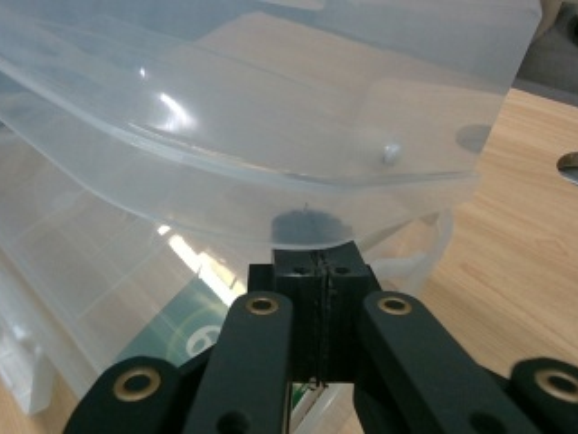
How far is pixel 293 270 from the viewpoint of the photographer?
8.6 cm

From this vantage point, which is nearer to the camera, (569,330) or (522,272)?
(569,330)

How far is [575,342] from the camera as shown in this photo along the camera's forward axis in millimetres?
251

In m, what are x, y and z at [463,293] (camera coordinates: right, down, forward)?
(0.122, 0.054, 0.280)

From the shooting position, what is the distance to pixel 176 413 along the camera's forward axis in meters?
0.053

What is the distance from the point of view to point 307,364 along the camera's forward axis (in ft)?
0.275

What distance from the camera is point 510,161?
362mm

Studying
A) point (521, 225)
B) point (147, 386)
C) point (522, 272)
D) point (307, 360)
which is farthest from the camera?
point (521, 225)

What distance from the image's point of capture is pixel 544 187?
1.106 ft

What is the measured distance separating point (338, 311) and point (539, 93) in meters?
1.644

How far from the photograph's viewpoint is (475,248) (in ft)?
0.997

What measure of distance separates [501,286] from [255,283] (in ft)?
0.818

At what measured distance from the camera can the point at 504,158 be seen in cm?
36.5

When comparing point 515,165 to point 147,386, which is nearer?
point 147,386

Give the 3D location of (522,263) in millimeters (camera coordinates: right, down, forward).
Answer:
(170, 34, 292)

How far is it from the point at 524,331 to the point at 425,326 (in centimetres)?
23.7

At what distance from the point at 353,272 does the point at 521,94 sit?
0.436m
